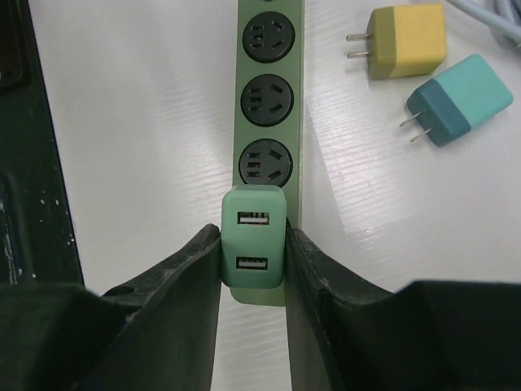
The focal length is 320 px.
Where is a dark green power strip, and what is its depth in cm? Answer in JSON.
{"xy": [270, 32], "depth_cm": 21.9}
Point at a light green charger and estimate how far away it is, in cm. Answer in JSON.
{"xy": [254, 208], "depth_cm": 12.6}
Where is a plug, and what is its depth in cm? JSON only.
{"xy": [405, 40], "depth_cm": 20.6}
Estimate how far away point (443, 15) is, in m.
0.204
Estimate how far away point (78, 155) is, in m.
0.276
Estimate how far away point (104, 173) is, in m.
0.270
